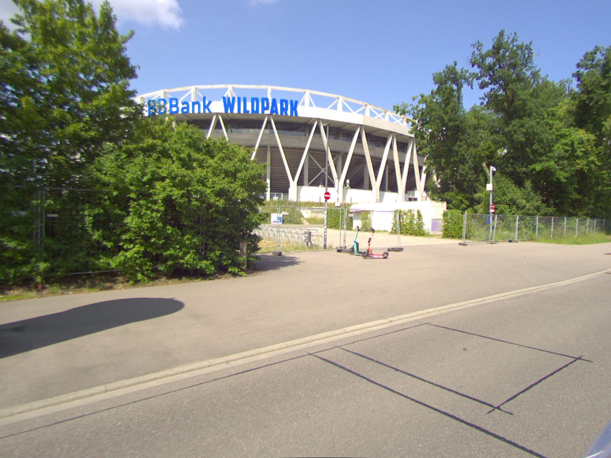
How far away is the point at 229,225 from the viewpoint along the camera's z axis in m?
10.7

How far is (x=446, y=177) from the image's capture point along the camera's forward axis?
47.1 meters

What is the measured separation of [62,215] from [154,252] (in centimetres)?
195

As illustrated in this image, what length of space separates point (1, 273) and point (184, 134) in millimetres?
4949

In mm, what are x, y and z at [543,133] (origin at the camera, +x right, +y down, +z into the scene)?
(21468, -8260, 32937)

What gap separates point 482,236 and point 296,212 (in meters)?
38.5

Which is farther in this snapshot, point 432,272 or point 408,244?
point 408,244

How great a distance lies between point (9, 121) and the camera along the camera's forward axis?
765 centimetres

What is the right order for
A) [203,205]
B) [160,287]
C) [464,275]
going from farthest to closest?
1. [464,275]
2. [203,205]
3. [160,287]

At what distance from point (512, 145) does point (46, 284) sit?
3704 centimetres

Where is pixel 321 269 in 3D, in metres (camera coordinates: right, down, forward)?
(0.52, 1.20, 11.72)

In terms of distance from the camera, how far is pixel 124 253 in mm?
8613

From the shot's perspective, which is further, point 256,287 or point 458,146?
point 458,146

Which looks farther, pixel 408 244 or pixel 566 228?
pixel 566 228

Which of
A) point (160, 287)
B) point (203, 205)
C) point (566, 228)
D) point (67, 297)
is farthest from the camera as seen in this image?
point (566, 228)

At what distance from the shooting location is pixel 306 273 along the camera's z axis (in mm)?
10890

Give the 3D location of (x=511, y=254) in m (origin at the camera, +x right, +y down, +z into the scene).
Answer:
(10.27, 1.22, 18.39)

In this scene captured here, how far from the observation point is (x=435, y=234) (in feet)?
116

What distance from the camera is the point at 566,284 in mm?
9904

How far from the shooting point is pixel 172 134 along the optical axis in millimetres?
10591

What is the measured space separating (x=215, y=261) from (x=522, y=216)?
30.2 meters

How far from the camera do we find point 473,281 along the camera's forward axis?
10.2m

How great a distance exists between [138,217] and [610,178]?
60.5m
